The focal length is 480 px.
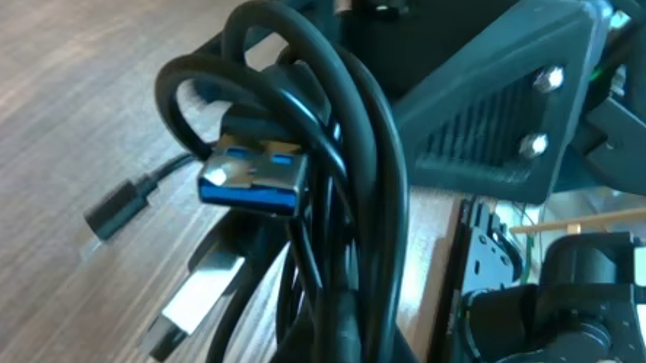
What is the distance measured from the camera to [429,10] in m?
0.166

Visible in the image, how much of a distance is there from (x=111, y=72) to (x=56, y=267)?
0.431ft

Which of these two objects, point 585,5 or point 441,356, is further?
point 441,356

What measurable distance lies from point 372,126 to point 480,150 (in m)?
0.059

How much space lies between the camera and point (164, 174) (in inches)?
12.06

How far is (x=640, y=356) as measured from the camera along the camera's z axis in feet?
0.976

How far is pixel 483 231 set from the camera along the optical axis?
47.4 cm

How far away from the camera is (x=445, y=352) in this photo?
15.38 inches

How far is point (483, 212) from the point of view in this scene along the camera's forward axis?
486 mm

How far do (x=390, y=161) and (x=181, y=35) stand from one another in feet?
1.053

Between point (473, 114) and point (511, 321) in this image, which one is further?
point (511, 321)

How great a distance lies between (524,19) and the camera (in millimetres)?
121

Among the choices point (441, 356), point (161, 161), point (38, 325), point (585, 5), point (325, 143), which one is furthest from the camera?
point (441, 356)

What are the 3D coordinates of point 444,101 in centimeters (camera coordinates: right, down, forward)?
(3.0, -2.0, 11.6)

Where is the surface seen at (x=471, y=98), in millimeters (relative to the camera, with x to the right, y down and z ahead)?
(39, -22, 120)

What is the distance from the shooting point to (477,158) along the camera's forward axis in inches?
5.28

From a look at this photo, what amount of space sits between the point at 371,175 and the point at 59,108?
0.268m

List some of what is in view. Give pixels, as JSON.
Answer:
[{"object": "small dark plug", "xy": [114, 210]}, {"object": "flat silver plug", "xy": [196, 306]}, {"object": "blue usb-a plug", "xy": [257, 175]}]
